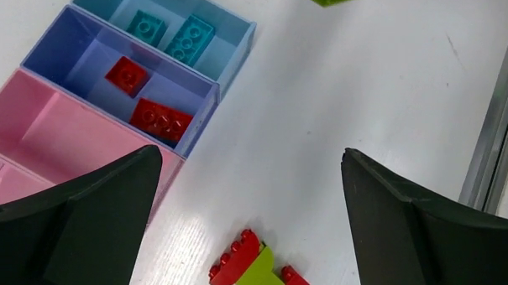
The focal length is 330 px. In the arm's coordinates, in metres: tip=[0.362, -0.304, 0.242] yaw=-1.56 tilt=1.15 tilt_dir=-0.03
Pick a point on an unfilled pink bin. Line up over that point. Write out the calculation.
Unfilled pink bin: at (48, 135)
Going straight down, the gripper lands at: (237, 187)
Error right in the picture ≈ -0.205 m
Error up in the picture ≈ 0.051 m
Picture right, in the arm's axes = (cos(yaw), sin(yaw)) = (cos(-1.56), sin(-1.56)) = (0.011, -1.000)
Picture up, in the arm's axes = (-sin(yaw), cos(yaw)) = (1.000, 0.011)
Move = error right * picture right + error up * picture up = -0.205 * (0.011, -1.000) + 0.051 * (1.000, 0.011) = (0.049, 0.206) m
Goal = tip + move = (0.362, -0.304) + (0.049, 0.206) = (0.411, -0.098) m
Distance to move = sqrt(0.049^2 + 0.206^2) = 0.212 m
Already lined up (within 0.02 m)? 0.212 >= 0.02, so no
